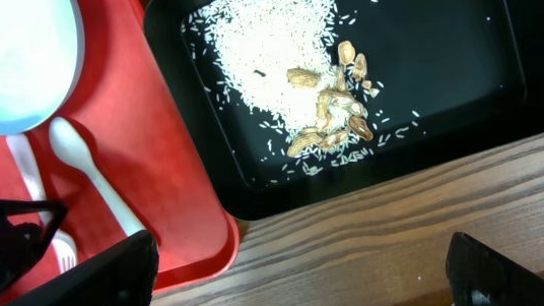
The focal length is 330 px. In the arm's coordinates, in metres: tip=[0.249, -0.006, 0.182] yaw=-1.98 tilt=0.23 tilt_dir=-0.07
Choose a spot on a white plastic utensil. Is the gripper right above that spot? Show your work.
White plastic utensil: pixel (71, 148)
Spot straight below the gripper: (320, 122)
Gap right in the picture: about -0.231 m
Gap up in the picture: about -0.030 m
Picture right, in the arm's axes = (cos(yaw), sin(yaw)) = (cos(-1.98), sin(-1.98)) = (-0.398, -0.917)
Picture up, in the arm's axes = (-sin(yaw), cos(yaw)) = (0.917, -0.398)
Move = gap right * picture right + gap up * picture up = -0.231 * (-0.398, -0.917) + (-0.030) * (0.917, -0.398) = (0.064, 0.224) m
Target = tip + move = (0.249, -0.006) + (0.064, 0.224) = (0.313, 0.218) m
Distance to move = sqrt(0.064^2 + 0.224^2) = 0.233 m
Lined up (within 0.02 m)? 0.233 >= 0.02, so no
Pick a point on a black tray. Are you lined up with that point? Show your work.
Black tray: pixel (459, 36)
Spot straight below the gripper: (320, 122)
Gap right in the picture: about 0.105 m
Gap up in the picture: about 0.069 m
Picture right, in the arm's axes = (cos(yaw), sin(yaw)) = (cos(-1.98), sin(-1.98)) = (-0.398, -0.917)
Picture up, in the arm's axes = (-sin(yaw), cos(yaw)) = (0.917, -0.398)
Move = gap right * picture right + gap up * picture up = 0.105 * (-0.398, -0.917) + 0.069 * (0.917, -0.398) = (0.021, -0.124) m
Target = tip + move = (0.249, -0.006) + (0.021, -0.124) = (0.270, -0.130) m
Distance to move = sqrt(0.021^2 + (-0.124)^2) = 0.126 m
Lined up (within 0.02 m)? 0.126 >= 0.02, so no
